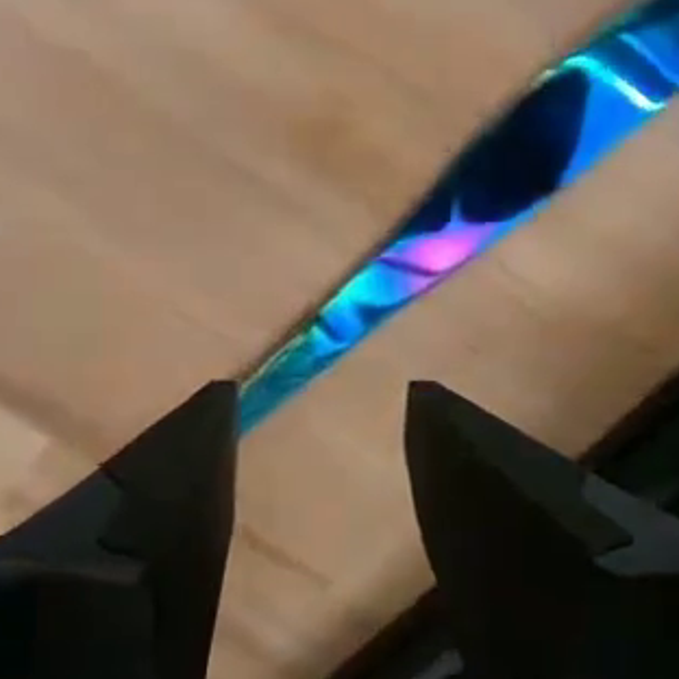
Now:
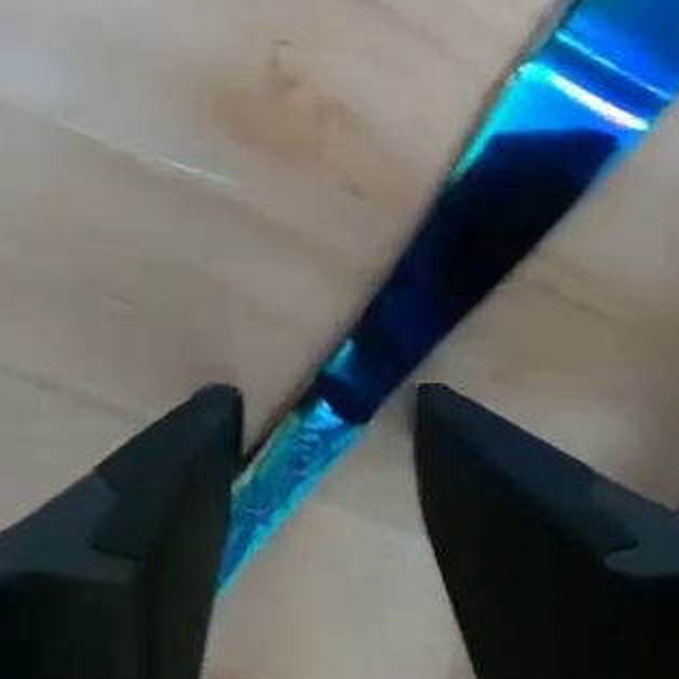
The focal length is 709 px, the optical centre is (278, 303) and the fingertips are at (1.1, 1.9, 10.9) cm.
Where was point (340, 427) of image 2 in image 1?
[330, 352]
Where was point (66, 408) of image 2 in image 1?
[147, 302]
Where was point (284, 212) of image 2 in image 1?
[312, 194]
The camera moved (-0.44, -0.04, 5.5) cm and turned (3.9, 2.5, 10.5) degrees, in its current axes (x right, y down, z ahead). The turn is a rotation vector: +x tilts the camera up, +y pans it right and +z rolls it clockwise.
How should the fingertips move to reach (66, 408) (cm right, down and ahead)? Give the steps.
Match in image 1: (147, 302)
Lens distortion: small
Without the rotation = (147, 302) rotated by (-3.9, -2.5, -10.5) degrees = (121, 377)
Disparity in x = 121 − 66 = 55 px
Pixels from centre = 121 − 278 = -157 px
Depth = (focal length × move right − pixels from centre × move ahead) ÷ disparity = (709 × (-0.44) − (-157) × 5.5) ÷ 55 = (-311.96 − (-863.5)) ÷ 55 = 551.54 ÷ 55 = 10.0 cm
Right of the camera = (x − centre x) × depth ÷ focal length = (66 − 278) × 10.0 ÷ 709 = -3.0 cm
Down from the camera = (y − centre y) × depth ÷ focal length = (408 − 303) × 10.0 ÷ 709 = 1.5 cm
Offset = (right, down, depth) − fingertips = (-3.0, 1.5, 10.0) − (1.1, 1.9, 10.9) = (-4.1, -0.4, -0.9) cm
Between the fingers? maybe
